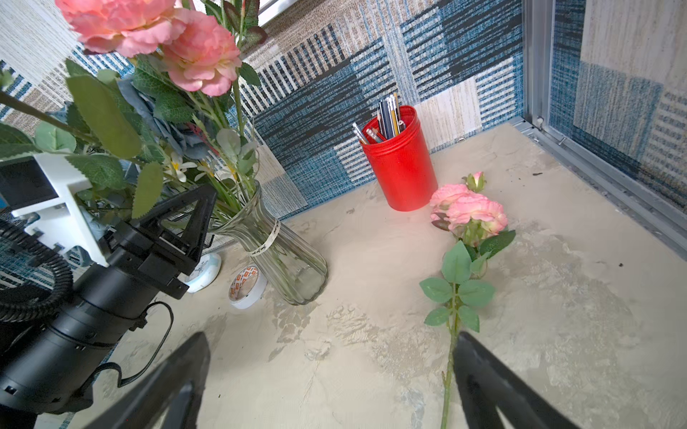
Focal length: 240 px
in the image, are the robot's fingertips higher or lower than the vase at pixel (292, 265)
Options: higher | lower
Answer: lower
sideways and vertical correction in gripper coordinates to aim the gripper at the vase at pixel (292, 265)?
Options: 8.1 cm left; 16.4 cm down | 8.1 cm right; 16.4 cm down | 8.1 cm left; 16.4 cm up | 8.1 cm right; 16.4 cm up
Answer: 8.1 cm left; 16.4 cm down
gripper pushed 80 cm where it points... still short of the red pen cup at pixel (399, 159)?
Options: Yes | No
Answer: No
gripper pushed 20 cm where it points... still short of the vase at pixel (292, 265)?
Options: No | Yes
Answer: Yes
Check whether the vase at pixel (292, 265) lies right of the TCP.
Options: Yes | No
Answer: No
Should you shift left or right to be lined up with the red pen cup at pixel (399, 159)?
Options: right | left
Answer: right
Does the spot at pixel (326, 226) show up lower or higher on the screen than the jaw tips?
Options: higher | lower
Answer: higher
